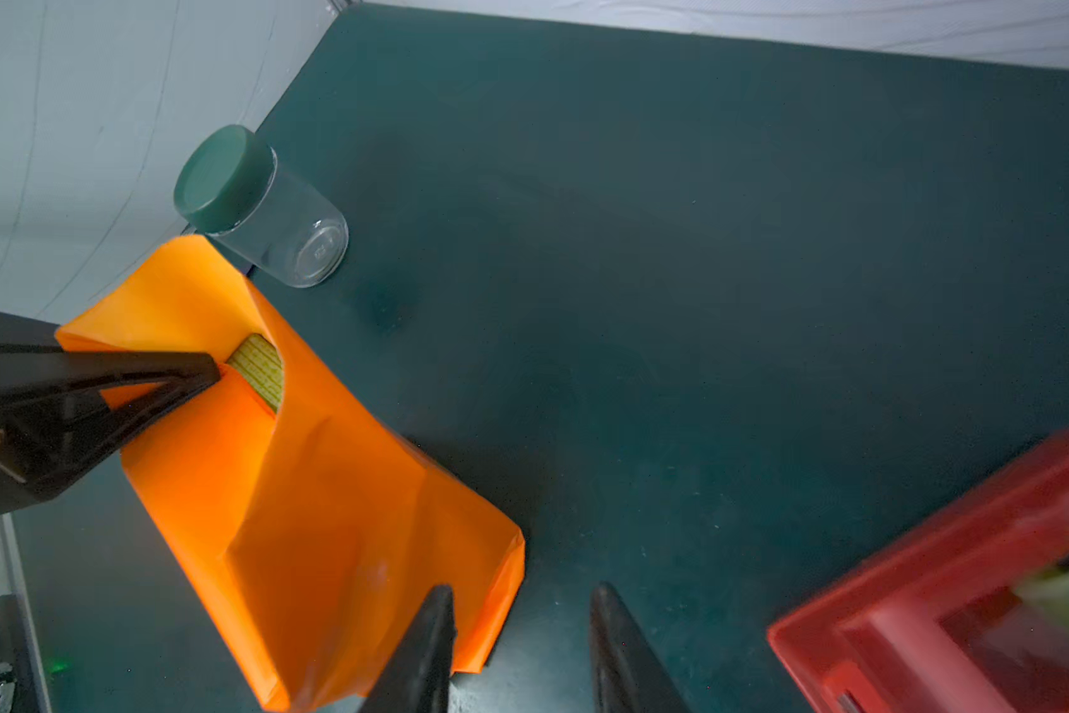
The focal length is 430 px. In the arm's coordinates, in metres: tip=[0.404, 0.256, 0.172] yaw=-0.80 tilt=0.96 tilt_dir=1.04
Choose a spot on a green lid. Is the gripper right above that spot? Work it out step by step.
Green lid: at (230, 164)
Where the gripper would land: (613, 602)
Offset right in the picture ≈ -0.243 m
Offset up in the picture ≈ 0.276 m
Picture right, in the arm's axes = (cos(yaw), sin(yaw)) = (cos(-0.80), sin(-0.80)) = (0.697, -0.717)
Picture up, in the arm's axes = (-sin(yaw), cos(yaw)) = (0.717, 0.697)
Move = offset right × picture right + offset up × picture up = -0.243 × (0.697, -0.717) + 0.276 × (0.717, 0.697) = (0.029, 0.367) m
Target = tip + move = (0.404, 0.256) + (0.029, 0.367) = (0.433, 0.623) m
Distance to move = √(0.029² + 0.367²) = 0.368 m
Lined up (within 0.02 m)? 0.368 ≥ 0.02, so no
